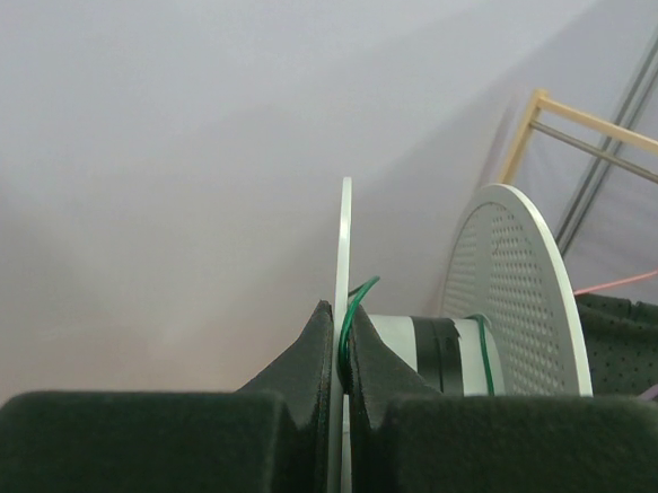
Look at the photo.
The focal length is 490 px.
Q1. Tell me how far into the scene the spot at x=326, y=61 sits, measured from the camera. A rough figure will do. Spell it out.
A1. Fifty-seven centimetres.

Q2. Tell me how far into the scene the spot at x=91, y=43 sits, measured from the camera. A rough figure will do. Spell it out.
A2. Forty-six centimetres.

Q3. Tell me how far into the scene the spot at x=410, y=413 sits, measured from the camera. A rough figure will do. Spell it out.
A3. Three centimetres.

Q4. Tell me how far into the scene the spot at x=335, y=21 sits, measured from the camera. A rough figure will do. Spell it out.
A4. Fifty-five centimetres.

